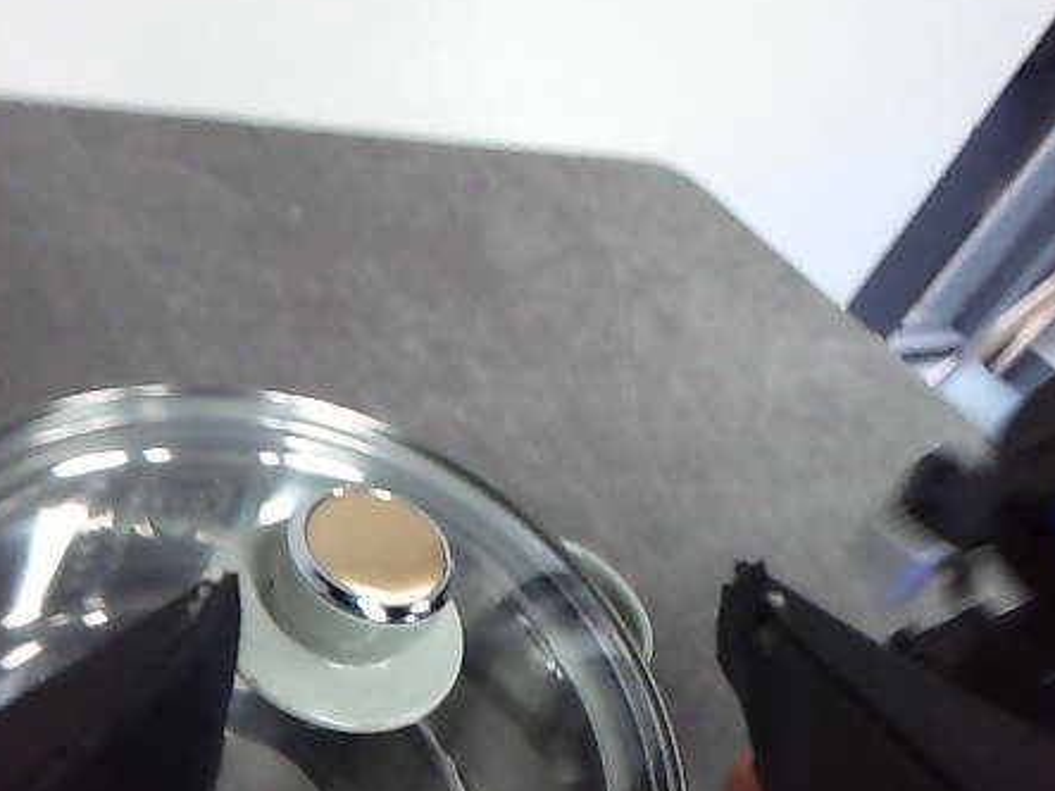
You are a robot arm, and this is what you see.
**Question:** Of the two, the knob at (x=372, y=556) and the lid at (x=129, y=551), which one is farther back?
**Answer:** The lid

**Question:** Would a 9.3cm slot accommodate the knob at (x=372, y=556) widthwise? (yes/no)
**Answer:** Yes

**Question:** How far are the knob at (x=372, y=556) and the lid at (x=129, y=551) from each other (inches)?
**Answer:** 4.9in

